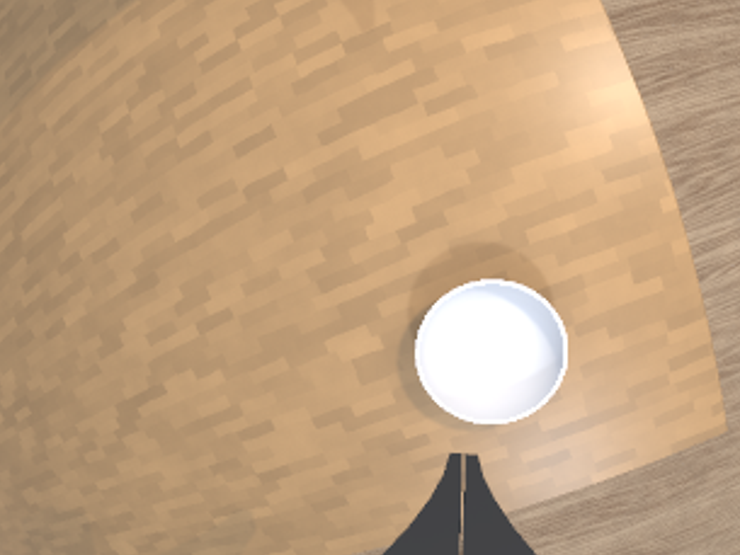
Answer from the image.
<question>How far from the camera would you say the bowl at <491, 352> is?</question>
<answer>15.2 in</answer>
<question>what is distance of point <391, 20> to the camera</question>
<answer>14.1 in</answer>
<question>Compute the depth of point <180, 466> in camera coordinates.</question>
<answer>18.7 in</answer>
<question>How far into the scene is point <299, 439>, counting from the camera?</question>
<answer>17.3 in</answer>
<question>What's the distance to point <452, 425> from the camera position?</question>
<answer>16.0 in</answer>
